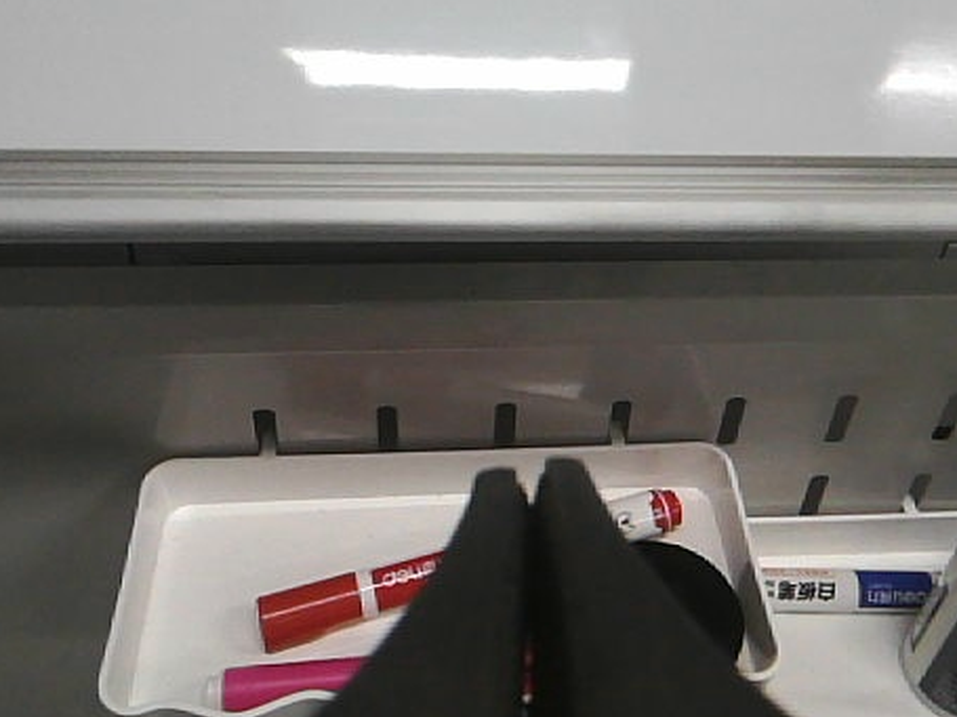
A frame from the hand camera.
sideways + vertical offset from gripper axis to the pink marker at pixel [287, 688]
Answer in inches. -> 2.8 inches left and 6.0 inches down
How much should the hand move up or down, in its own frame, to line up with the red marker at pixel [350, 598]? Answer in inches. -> 5.7 inches down
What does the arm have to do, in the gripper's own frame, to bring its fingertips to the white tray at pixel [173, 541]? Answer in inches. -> 4.6 inches left, 5.3 inches down and 7.5 inches forward
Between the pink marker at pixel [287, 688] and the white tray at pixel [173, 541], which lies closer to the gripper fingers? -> The pink marker
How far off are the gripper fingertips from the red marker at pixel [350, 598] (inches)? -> 9.1 inches
